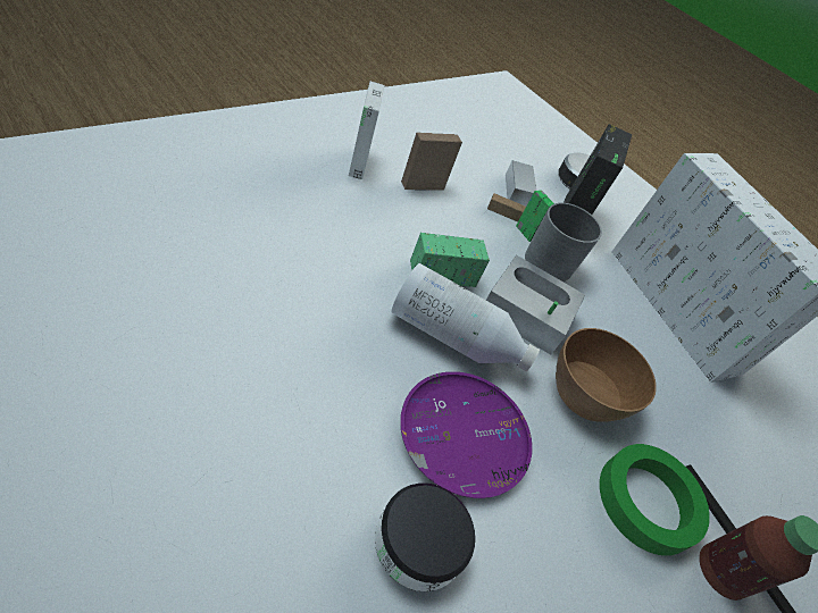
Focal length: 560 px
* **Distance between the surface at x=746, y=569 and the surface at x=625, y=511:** 11.2 cm
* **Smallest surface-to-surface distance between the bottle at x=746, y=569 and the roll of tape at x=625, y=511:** 1.1 cm
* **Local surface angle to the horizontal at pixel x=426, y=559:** 0°
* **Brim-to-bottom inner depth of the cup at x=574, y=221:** 7.5 cm
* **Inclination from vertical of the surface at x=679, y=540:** 90°
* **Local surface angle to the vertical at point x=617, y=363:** 20°
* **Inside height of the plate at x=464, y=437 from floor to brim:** 0.8 cm
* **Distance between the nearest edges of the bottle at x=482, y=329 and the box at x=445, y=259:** 1.7 cm
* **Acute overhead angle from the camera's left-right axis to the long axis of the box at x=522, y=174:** 86°
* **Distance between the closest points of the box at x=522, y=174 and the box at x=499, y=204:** 1.8 cm
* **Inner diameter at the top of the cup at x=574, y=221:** 7.5 cm
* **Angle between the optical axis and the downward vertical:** 43°
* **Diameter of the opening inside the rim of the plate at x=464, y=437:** 13.7 cm
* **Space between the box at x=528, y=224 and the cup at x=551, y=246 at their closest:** 0.7 cm
